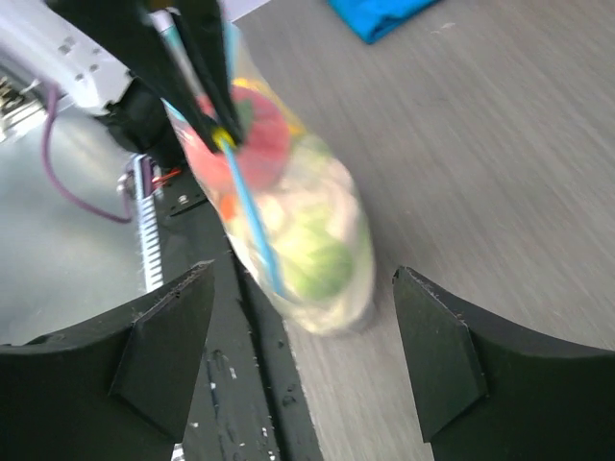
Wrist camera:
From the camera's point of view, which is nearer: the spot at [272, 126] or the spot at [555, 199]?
Of the spot at [272, 126] and the spot at [555, 199], the shallower in depth is the spot at [272, 126].
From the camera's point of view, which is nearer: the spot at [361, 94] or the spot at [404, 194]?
Of the spot at [361, 94] and the spot at [404, 194], the shallower in depth is the spot at [404, 194].
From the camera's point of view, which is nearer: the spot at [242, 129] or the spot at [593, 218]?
Of the spot at [242, 129] and the spot at [593, 218], the shallower in depth is the spot at [242, 129].
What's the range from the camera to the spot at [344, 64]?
The range from the camera to the spot at [344, 64] is 20.8 in.
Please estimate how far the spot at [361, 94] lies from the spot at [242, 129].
The estimated distance from the spot at [242, 129] to the spot at [361, 94] is 13.0 in.
